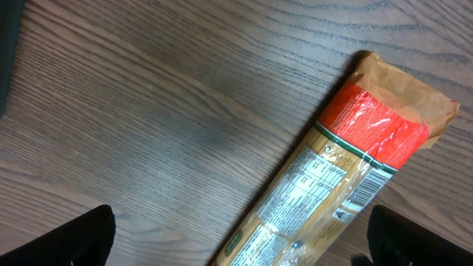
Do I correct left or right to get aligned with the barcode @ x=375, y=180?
Right.
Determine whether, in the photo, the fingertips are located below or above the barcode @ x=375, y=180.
Below.
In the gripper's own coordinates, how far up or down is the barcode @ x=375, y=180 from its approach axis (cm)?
Down by 5.2 centimeters.
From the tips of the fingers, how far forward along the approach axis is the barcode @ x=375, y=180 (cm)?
9.3 centimeters.
